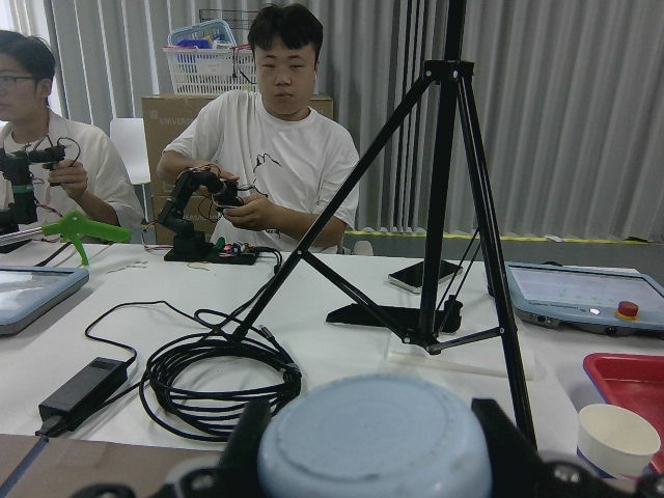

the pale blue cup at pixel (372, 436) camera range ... 0.118 m.
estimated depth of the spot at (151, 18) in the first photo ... 2.999 m.
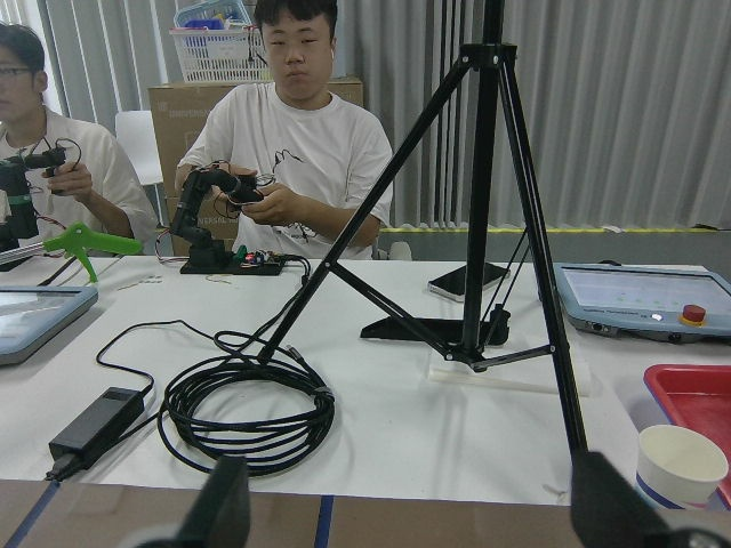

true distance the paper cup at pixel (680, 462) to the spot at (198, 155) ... 1.309 m.
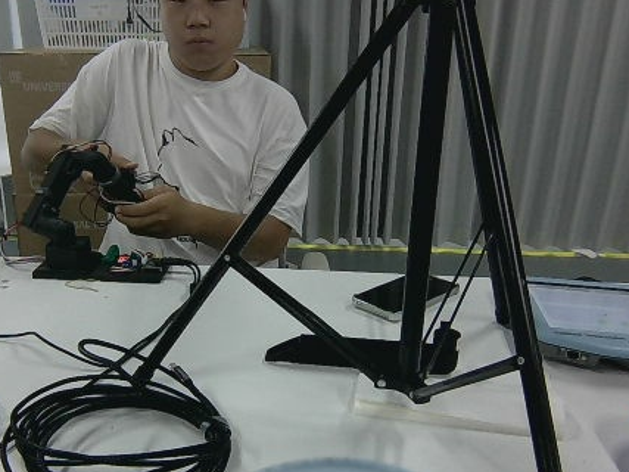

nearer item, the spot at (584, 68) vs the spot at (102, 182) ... The spot at (102, 182).
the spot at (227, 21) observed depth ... 1.354 m.
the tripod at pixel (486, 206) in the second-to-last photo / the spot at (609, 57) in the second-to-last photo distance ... 2.864 m.
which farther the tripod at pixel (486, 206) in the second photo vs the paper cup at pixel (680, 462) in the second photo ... The tripod.
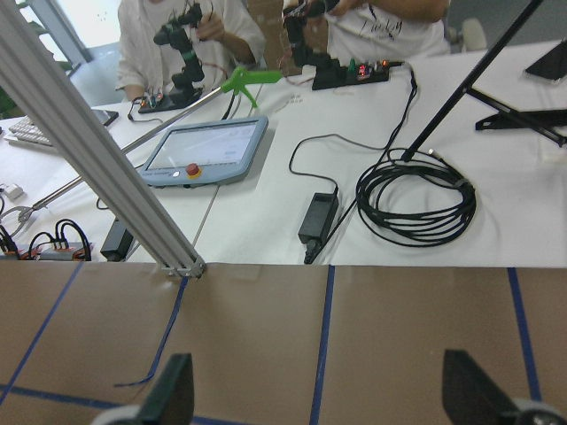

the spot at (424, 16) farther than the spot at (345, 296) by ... 0.691 m.
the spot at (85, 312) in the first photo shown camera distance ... 0.832 m.
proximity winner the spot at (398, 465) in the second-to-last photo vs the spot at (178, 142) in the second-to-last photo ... The spot at (398, 465) in the second-to-last photo.
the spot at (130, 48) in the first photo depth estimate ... 3.069 m.
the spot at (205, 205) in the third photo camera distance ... 1.403 m.
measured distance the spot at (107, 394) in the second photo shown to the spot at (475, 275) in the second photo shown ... 0.474 m.
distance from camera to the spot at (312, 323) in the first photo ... 0.816 m.
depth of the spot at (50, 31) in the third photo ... 2.417 m.
